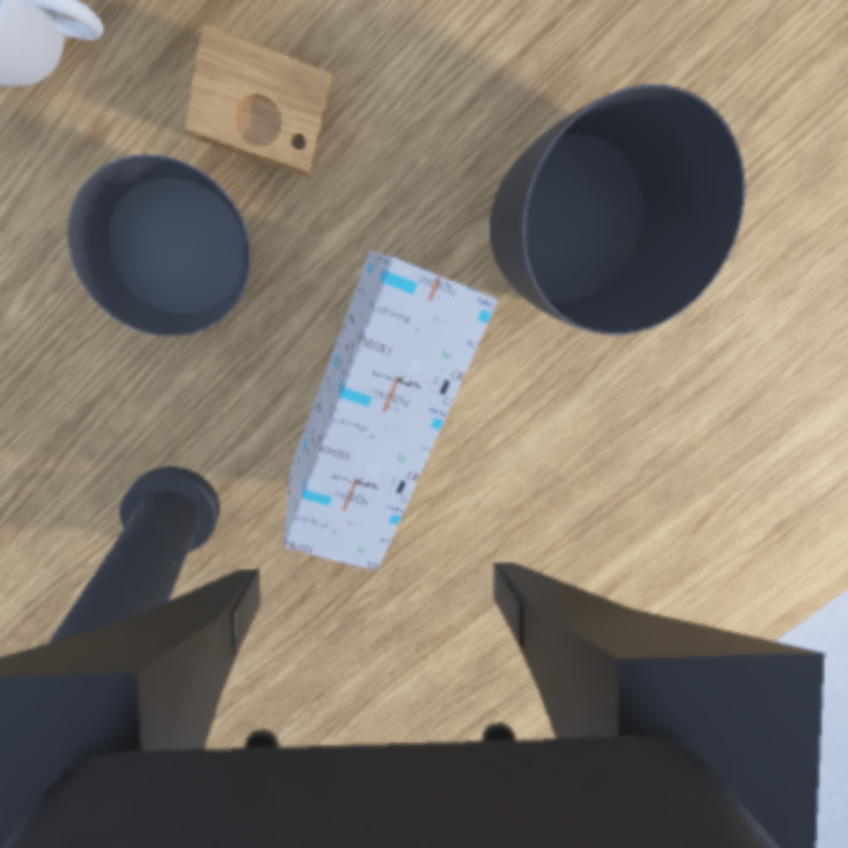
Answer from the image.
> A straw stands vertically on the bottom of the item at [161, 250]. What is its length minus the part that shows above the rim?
4.9 cm.
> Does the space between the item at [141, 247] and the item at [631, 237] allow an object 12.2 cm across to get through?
Yes.
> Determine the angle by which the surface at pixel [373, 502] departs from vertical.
90 degrees.
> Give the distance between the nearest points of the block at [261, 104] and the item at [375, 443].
7.7 cm.
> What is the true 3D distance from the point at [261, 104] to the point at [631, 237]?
34.0 cm.
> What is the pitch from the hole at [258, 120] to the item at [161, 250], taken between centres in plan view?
11.7 cm.
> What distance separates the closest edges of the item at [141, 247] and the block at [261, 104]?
2.3 cm.
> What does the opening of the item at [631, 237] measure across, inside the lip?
16.3 cm.
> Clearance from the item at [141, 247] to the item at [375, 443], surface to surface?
8.6 cm.
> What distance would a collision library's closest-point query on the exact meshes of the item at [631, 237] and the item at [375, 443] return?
3.7 cm.
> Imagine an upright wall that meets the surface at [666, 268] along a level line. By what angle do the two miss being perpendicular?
84 degrees.
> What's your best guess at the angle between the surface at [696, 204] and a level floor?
85 degrees.
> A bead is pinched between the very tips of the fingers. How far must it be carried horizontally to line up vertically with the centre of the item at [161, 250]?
15.5 cm.
